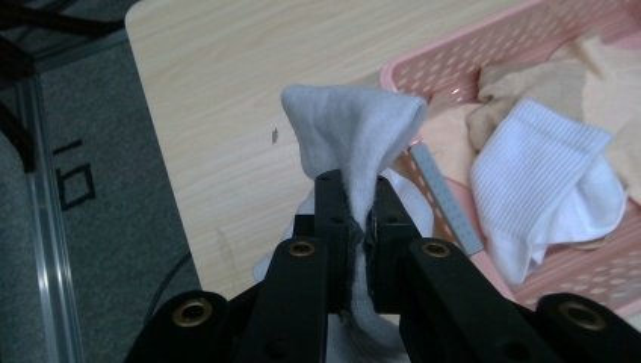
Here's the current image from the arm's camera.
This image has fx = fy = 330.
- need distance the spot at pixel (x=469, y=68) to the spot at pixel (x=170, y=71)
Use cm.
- 30.2 centimetres
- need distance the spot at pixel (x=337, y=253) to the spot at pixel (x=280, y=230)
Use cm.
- 22.4 centimetres
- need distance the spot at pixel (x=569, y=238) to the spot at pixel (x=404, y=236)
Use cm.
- 25.4 centimetres
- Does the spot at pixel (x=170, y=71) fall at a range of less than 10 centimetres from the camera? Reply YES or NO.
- NO
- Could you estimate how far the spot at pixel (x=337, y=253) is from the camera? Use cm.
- 8.2 centimetres
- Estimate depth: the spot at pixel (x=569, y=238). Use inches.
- 10.2 inches
